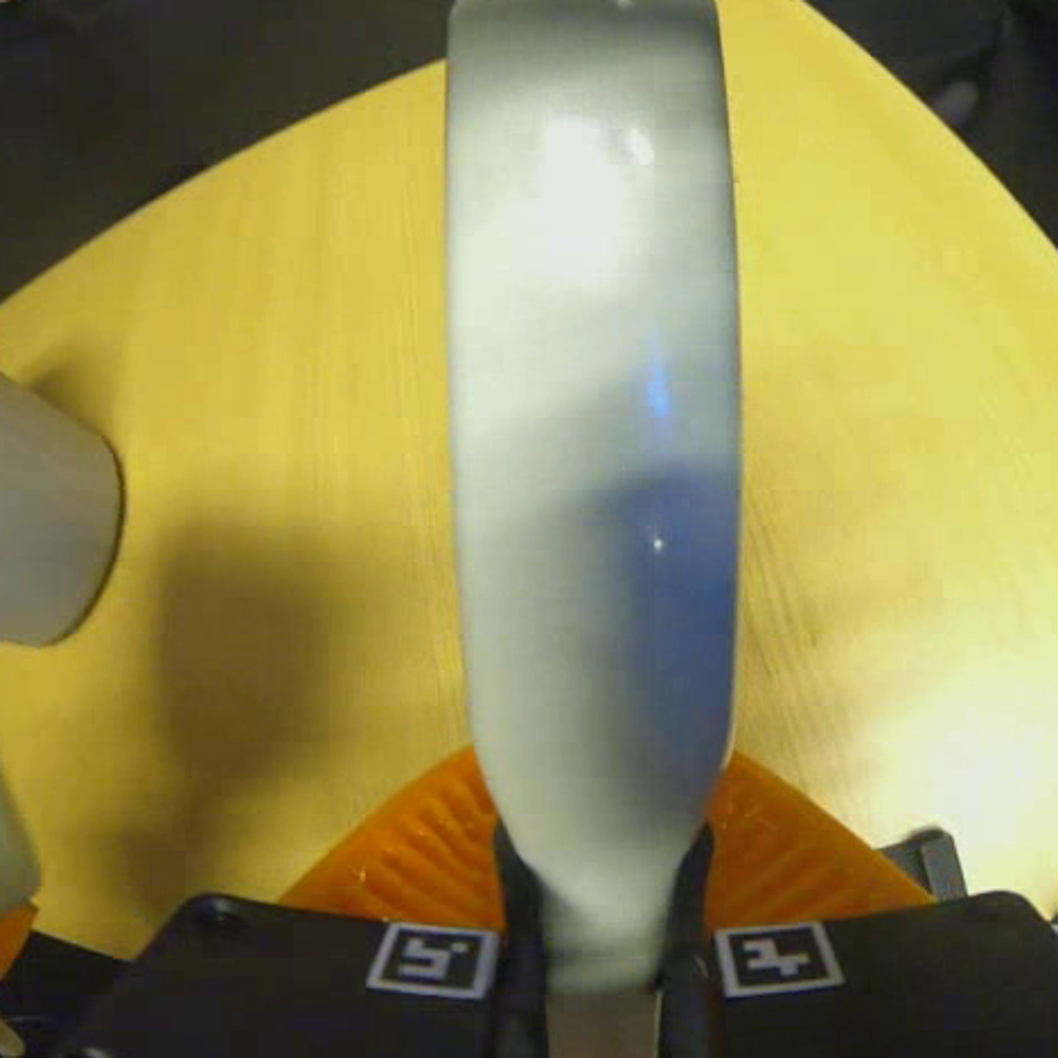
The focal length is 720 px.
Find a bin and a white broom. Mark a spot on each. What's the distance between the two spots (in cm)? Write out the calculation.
Bin: at (19, 504), depth ≈ 31.6 cm
White broom: at (592, 413), depth ≈ 8.6 cm
Offset across the image ≈ 32.7 cm
Depth offset = 31.6 - 8.6 = 23.0 cm
Distance = √(offset across the image² + depth offset²) = √(32.7² + 23.0²) = 40.0 cm
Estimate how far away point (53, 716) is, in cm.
35.0
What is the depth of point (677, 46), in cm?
8.6
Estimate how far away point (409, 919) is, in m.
0.072
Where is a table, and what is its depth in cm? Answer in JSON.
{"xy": [944, 526], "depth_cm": 27.9}
